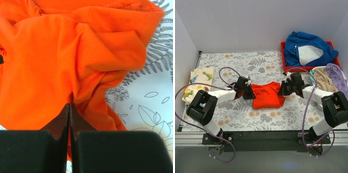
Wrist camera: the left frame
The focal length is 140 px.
the shirt at 49,72 side relative to gripper (left/right) - left
the shirt at 49,72 offset from the fingertips along pointing direction - 1.3 inches
